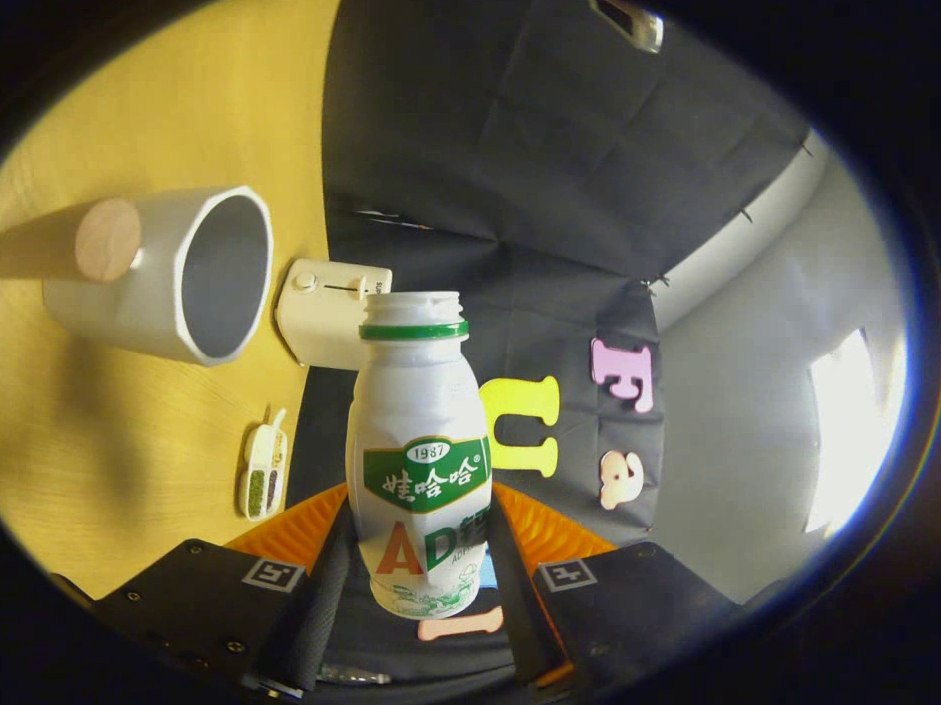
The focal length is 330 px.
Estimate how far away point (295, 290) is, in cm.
52.3
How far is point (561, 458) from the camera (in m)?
0.96
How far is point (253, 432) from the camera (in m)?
0.43
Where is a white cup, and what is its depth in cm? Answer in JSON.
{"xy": [180, 311], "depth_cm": 10.8}
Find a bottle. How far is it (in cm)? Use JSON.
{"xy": [415, 421], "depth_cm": 10.1}
